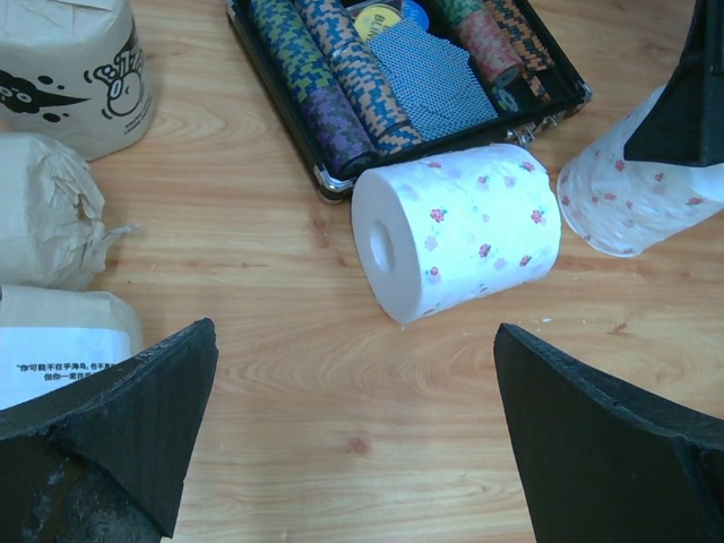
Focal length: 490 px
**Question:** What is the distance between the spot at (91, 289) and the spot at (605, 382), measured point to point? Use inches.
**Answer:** 13.4 in

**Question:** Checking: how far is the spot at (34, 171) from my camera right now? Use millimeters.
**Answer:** 263 mm

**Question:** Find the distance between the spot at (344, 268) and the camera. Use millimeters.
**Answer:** 394 mm

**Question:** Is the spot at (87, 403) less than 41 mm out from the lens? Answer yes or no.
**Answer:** no

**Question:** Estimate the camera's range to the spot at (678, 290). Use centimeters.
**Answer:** 47.4 cm

